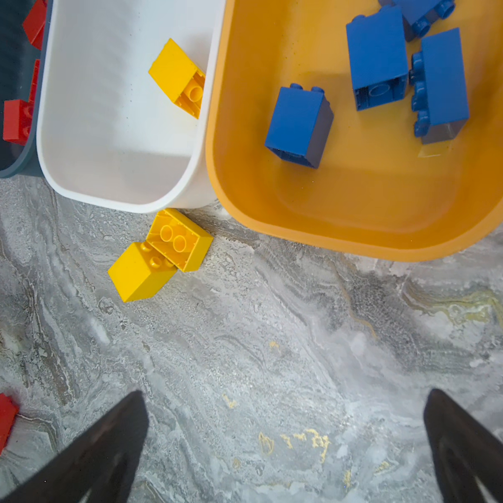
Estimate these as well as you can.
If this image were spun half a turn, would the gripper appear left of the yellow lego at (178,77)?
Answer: yes
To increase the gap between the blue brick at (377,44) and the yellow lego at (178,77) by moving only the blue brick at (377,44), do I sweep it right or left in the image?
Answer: right
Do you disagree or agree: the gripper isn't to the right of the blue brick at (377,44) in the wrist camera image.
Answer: agree
